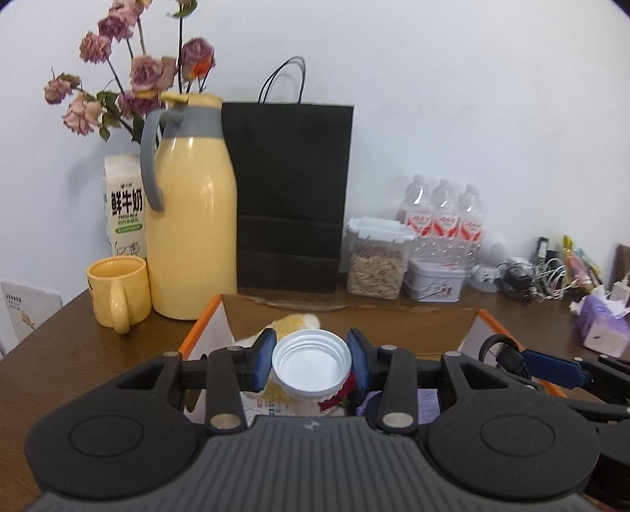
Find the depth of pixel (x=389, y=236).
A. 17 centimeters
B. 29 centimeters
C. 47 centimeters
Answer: C. 47 centimeters
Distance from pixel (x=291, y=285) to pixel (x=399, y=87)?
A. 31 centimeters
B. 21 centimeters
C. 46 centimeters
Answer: C. 46 centimeters
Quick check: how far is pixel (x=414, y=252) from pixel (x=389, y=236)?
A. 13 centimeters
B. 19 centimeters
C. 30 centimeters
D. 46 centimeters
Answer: A. 13 centimeters
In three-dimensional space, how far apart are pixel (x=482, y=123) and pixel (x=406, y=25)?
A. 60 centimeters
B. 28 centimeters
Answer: B. 28 centimeters
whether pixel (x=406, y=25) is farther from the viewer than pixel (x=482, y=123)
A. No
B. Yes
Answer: A. No
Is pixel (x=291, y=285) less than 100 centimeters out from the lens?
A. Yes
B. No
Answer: A. Yes
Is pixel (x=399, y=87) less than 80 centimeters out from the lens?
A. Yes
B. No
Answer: A. Yes
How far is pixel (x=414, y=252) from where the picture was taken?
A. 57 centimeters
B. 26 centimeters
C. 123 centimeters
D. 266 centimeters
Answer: A. 57 centimeters
